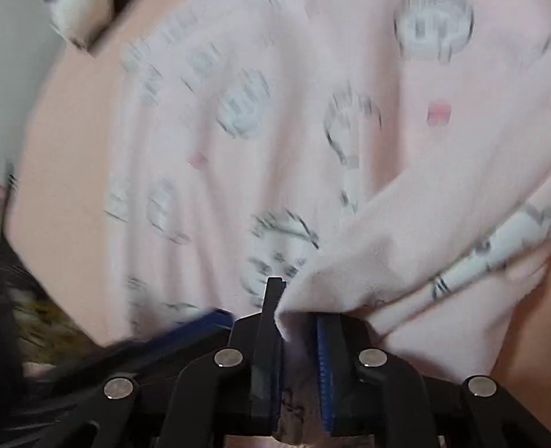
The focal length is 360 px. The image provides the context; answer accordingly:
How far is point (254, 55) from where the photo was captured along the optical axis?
20.8cm

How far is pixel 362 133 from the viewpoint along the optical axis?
135mm

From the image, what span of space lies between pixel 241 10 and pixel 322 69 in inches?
4.81

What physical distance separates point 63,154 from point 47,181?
8.6cm

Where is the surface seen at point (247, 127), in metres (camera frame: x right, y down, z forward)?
(-0.016, -0.053, 0.193)

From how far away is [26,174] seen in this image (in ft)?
2.399

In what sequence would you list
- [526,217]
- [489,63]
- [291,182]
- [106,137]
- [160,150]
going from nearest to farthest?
1. [526,217]
2. [489,63]
3. [291,182]
4. [160,150]
5. [106,137]

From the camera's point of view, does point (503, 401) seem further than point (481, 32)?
No

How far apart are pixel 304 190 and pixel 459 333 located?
8.8 centimetres

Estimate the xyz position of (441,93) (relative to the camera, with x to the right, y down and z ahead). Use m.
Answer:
(0.064, -0.050, 0.123)

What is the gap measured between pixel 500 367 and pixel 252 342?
0.094 metres

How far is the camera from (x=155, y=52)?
33.2 cm

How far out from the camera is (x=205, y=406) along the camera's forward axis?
6.5 cm

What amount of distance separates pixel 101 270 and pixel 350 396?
30.4 cm

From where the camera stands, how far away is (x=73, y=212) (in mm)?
409

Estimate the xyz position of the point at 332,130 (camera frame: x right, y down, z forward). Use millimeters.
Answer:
(25, -40, 150)

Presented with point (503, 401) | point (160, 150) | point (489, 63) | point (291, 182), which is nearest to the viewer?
point (503, 401)

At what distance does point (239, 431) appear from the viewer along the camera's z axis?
0.228 ft

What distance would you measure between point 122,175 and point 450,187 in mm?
292

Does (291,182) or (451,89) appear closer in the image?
(451,89)

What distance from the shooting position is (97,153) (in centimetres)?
39.2

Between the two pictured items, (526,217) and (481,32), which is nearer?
(526,217)

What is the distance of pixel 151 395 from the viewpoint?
0.072 meters
